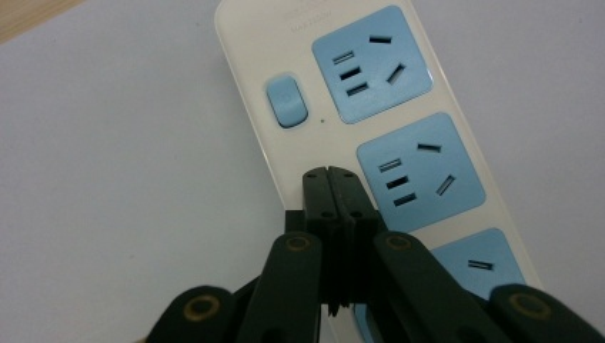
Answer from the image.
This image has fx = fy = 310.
- object width the blue rocker switch at pixel (286, 102) (cm): 1
- the blue rocker switch at pixel (286, 102) longest dimension (cm): 2
- distance the blue rocker switch at pixel (286, 102) to the power strip at pixel (370, 107) (cm): 3
